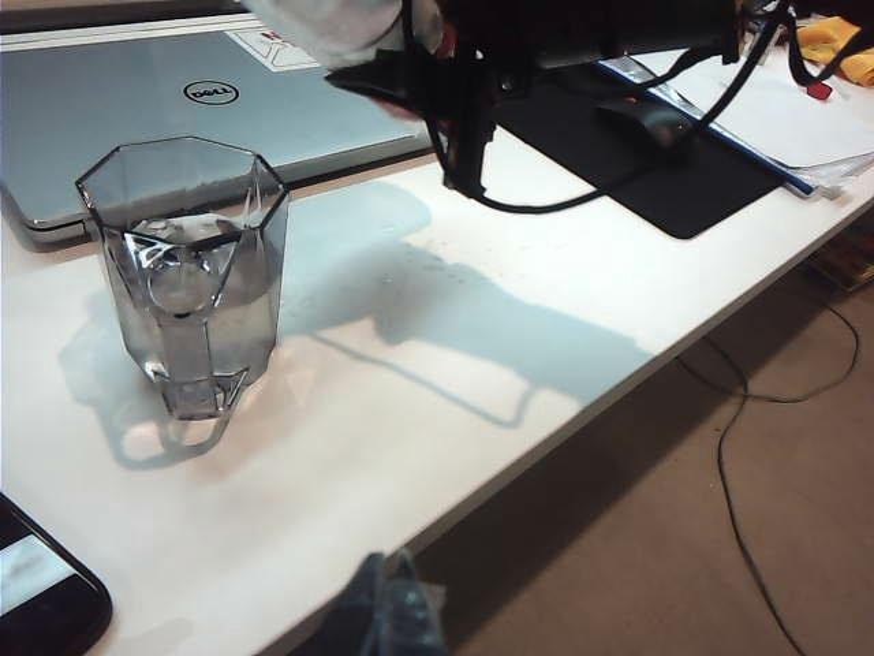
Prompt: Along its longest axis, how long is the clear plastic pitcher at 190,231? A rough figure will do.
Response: 118 mm.

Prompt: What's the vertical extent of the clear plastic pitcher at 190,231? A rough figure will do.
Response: 103 mm.

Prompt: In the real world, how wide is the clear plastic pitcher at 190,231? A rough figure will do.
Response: 71 mm.

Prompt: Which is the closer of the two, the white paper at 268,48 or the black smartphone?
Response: The black smartphone.

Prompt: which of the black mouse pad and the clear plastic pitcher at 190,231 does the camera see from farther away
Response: The black mouse pad.

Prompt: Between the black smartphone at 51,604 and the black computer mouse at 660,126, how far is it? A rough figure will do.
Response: 568 mm.

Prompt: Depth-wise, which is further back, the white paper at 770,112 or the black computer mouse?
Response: The white paper.

